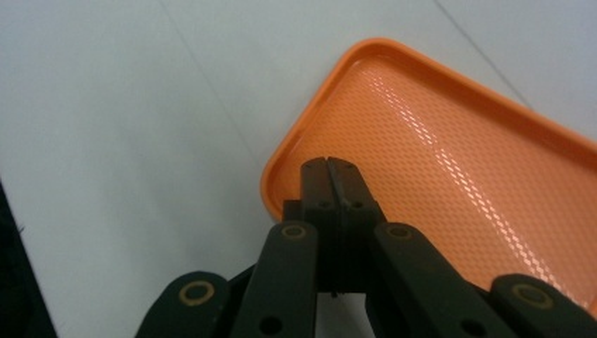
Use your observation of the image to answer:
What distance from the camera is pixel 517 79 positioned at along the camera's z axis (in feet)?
0.350

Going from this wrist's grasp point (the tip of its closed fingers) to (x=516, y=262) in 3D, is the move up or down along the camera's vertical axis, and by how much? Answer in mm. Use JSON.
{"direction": "down", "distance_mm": 20}

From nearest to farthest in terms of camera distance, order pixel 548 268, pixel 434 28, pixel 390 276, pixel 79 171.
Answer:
1. pixel 390 276
2. pixel 548 268
3. pixel 434 28
4. pixel 79 171

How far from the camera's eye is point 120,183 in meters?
0.131

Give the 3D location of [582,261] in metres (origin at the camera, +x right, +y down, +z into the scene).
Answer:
(0.083, 0.027, 0.089)

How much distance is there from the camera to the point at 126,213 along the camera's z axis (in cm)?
12.9

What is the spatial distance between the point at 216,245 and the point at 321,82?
0.076 metres

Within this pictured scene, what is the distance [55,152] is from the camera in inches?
5.48

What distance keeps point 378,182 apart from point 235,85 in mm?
70

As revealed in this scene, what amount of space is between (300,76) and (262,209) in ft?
0.178

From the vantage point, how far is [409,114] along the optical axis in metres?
0.118

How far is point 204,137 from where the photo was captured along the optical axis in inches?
4.97

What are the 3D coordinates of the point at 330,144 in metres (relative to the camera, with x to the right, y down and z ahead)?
(0.011, -0.009, 0.105)

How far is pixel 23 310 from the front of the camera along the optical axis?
134 millimetres

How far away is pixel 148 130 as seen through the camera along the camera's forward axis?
0.132 m

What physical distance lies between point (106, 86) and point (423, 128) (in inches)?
5.47

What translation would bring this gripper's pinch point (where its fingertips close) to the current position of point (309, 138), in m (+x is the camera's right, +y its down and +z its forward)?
(-0.004, -0.020, 0.008)

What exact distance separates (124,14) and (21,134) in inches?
2.96

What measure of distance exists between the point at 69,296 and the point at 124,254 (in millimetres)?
31

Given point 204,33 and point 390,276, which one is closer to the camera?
point 390,276

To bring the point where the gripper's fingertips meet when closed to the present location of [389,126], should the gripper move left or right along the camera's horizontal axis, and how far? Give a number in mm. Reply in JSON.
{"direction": "right", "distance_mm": 26}

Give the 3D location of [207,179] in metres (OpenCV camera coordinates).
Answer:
(-0.036, 0.004, 0.124)

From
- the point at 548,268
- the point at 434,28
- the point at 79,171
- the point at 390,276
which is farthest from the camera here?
the point at 79,171

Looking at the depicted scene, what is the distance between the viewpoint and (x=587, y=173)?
0.091 meters

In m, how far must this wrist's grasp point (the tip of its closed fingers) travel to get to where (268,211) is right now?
0.022

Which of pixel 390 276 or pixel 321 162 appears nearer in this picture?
pixel 390 276

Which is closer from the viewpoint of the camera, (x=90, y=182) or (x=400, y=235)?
(x=400, y=235)
